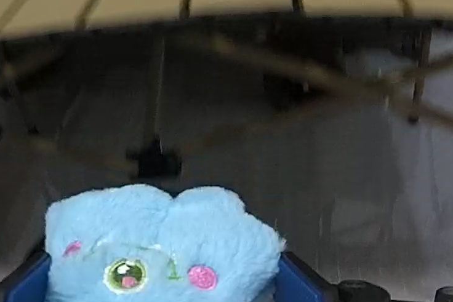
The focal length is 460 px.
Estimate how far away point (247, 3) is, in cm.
22.6
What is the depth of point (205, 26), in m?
0.226
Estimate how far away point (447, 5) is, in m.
0.203
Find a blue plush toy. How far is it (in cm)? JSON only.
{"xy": [159, 264], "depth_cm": 12.2}
